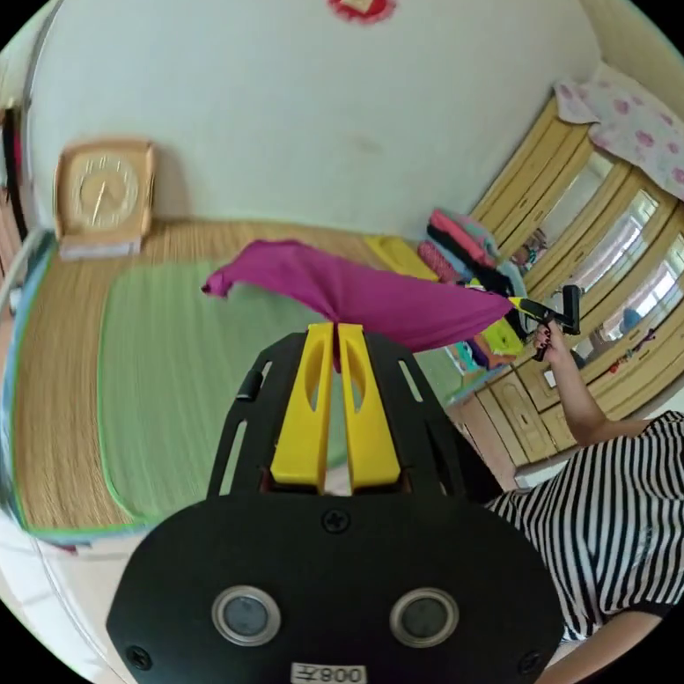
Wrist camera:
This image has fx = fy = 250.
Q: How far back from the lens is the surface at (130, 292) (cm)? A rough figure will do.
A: 53
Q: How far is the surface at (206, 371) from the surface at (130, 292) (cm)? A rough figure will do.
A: 34
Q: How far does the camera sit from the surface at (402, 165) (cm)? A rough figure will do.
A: 98
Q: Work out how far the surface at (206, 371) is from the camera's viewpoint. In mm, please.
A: 530
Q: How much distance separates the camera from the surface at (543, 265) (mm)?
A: 1169
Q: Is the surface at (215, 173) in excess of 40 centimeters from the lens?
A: yes
